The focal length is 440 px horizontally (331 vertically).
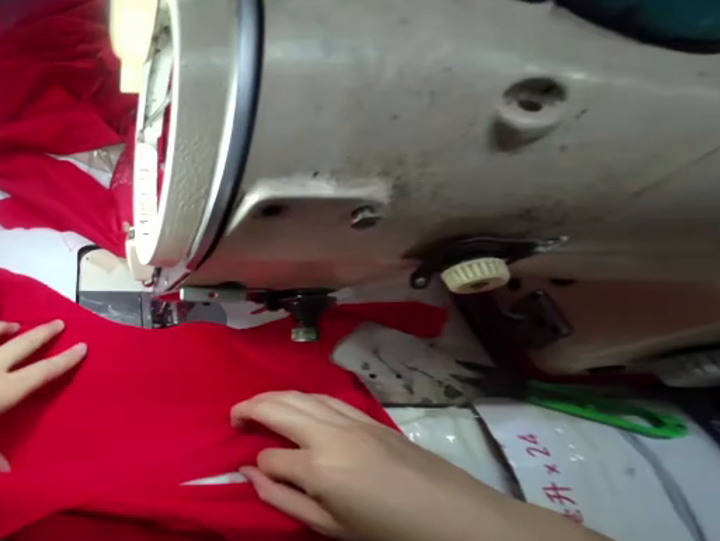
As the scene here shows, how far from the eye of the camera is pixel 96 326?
11.31 inches

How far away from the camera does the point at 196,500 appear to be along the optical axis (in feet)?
0.765

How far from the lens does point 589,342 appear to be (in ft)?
1.223

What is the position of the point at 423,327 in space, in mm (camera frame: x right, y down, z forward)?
(46, 59, 415)

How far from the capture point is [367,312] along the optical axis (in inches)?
15.93

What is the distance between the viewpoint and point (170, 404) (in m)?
0.266

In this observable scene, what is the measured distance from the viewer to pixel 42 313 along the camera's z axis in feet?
0.894

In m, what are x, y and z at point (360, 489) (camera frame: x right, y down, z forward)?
(0.009, 0.133, 0.221)

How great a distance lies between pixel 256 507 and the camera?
0.813 feet

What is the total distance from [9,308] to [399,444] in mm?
267

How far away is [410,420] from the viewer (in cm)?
35.3

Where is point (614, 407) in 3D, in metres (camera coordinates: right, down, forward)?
(0.154, 0.128, 0.419)

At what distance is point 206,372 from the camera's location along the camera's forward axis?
29.1 cm
